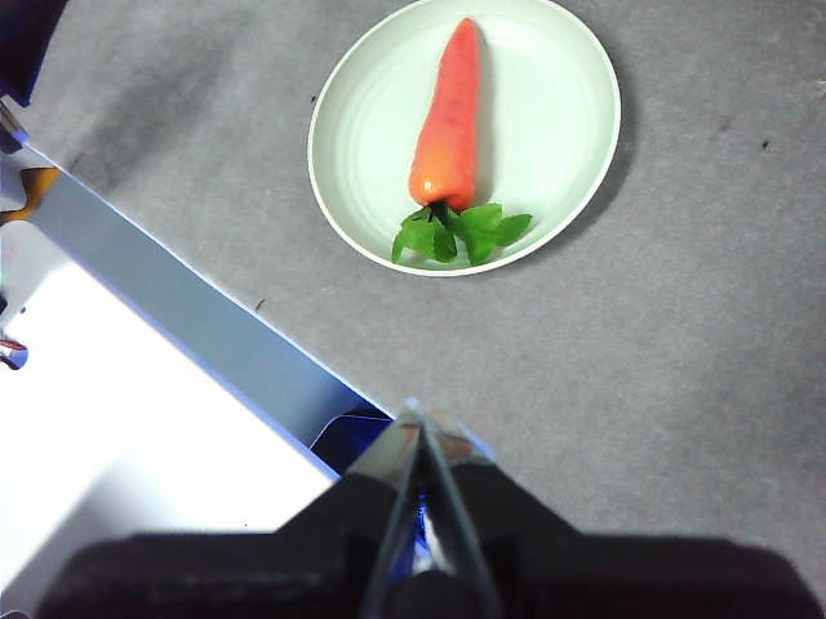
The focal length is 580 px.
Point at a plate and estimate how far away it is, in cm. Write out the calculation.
Position in the image: (549, 90)
Endpoints: (309, 137), (617, 137)
Size in pixels = 617 - 309 = 308 px
Physical size: about 19.8 cm
Distance from the camera = focal length * physical size / size in pixels = 580 * 19.8 / 308 = 37.3 cm
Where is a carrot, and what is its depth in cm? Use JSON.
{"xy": [443, 170], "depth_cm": 34.8}
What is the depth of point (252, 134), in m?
0.438
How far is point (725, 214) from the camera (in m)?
0.334
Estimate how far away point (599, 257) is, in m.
0.348
